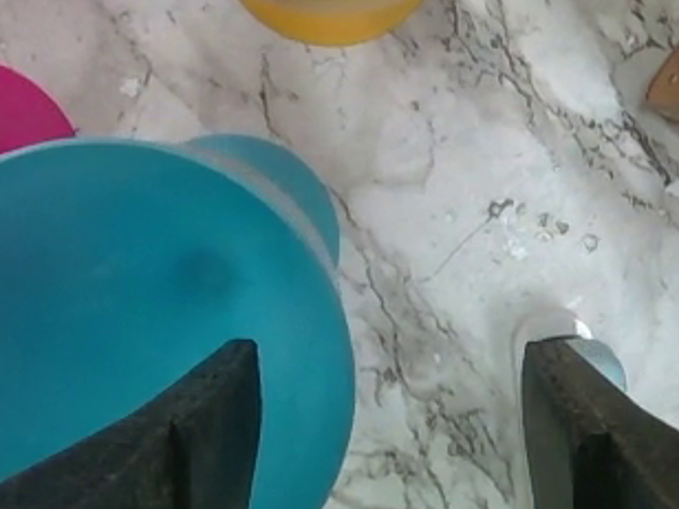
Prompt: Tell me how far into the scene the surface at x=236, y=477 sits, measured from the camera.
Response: Its depth is about 0.128 m.

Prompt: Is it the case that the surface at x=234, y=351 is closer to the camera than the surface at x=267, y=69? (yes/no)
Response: Yes.

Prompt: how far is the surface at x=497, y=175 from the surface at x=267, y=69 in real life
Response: Roughly 0.087 m in a straight line.

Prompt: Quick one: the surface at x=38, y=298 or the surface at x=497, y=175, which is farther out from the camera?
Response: It would be the surface at x=497, y=175.

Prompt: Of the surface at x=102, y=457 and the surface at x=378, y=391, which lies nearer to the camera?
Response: I'd say the surface at x=102, y=457.

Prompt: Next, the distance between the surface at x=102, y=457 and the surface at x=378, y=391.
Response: Around 0.224 m, point to point.

